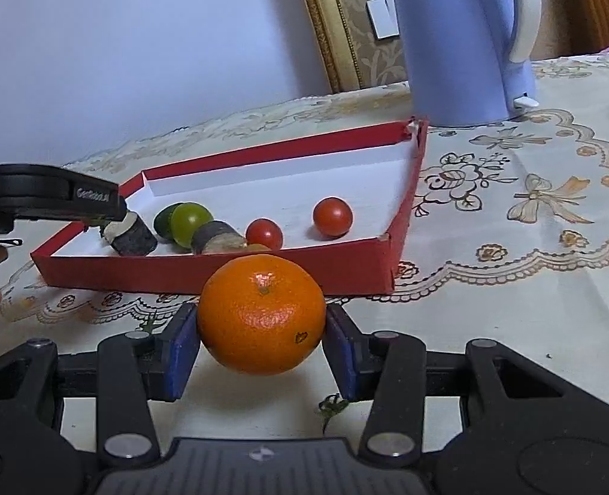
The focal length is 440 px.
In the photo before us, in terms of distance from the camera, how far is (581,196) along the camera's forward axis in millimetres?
262

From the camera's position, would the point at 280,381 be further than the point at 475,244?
No

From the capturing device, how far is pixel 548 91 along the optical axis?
18.41 inches

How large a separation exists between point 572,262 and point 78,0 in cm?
122.6

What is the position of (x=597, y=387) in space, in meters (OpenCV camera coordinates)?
(0.116, 0.057, 0.144)

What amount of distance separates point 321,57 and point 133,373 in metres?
0.96

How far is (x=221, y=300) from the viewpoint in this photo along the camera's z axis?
0.12 metres

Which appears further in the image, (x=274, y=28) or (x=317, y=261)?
(x=274, y=28)

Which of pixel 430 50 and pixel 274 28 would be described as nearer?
pixel 430 50

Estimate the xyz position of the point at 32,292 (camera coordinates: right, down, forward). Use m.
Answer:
(-0.248, 0.046, 0.359)

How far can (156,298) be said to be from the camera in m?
0.30

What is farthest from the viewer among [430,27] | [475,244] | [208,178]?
[208,178]

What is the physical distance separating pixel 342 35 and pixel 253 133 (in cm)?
42.9

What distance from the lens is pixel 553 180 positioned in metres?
0.29

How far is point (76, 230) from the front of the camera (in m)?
0.40

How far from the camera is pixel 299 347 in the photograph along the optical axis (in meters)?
0.12

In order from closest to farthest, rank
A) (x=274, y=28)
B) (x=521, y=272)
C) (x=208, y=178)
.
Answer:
1. (x=521, y=272)
2. (x=208, y=178)
3. (x=274, y=28)

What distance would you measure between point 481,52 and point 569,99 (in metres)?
0.13

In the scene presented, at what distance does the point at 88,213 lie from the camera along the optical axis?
197 mm

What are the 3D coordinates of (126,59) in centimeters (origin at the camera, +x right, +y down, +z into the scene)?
(-45.8, -48.4, 102.6)

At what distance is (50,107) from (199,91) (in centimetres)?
45.7

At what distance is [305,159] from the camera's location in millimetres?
419

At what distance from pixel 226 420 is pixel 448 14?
404 millimetres
